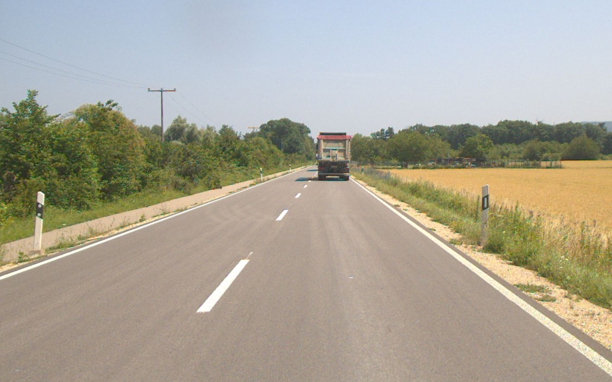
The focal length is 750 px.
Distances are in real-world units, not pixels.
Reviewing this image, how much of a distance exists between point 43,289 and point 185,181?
34648mm

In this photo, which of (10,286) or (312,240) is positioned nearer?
(10,286)

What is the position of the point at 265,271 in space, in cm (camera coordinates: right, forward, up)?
(-57, 1067, -107)

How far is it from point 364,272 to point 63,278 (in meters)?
4.24

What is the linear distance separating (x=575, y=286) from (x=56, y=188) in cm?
2127

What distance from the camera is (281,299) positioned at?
853 centimetres

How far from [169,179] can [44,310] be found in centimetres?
3636

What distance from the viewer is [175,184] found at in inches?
1739

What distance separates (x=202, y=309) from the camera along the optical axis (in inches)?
310

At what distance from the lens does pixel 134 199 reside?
3206 centimetres

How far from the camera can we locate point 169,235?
54.9 feet

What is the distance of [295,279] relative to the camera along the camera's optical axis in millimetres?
9854

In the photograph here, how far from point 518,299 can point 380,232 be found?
8055mm

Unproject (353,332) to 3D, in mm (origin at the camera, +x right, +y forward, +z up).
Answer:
(435, 6905, -1232)

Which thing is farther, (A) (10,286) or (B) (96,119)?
(B) (96,119)

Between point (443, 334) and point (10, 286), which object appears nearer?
point (443, 334)

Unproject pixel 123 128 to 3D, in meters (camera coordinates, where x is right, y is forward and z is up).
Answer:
(-8.30, 34.60, 2.75)

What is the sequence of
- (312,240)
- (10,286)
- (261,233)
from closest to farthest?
(10,286) → (312,240) → (261,233)

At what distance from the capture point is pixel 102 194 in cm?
3116

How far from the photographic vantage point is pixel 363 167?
64.2 metres

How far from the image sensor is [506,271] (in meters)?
11.0

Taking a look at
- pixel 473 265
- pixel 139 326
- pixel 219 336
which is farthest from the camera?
pixel 473 265

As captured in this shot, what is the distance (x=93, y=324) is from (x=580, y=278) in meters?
6.11
